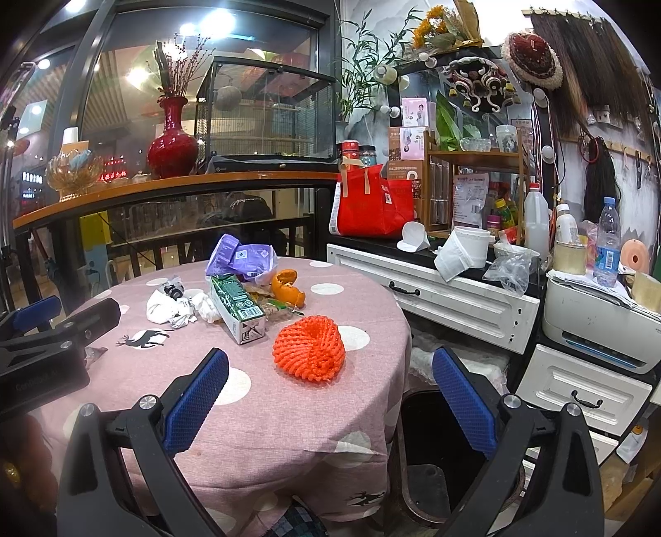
Can you tell if the carton located at (238, 306) is more than 50cm away from the camera? (Y/N)
=> N
Estimate how far from the lens the point at (315, 153) is.
=> 112.1cm
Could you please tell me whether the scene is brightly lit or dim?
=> Brightly lit
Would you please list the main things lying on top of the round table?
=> Purple packet, small box, crumpled tissues, orange items
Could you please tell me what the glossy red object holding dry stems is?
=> It is a vase.
From where the camera sits, does the white cabinet located at (434, 289) lie nearer than the dark bin located at (438, 446)? (Y/N)
=> N
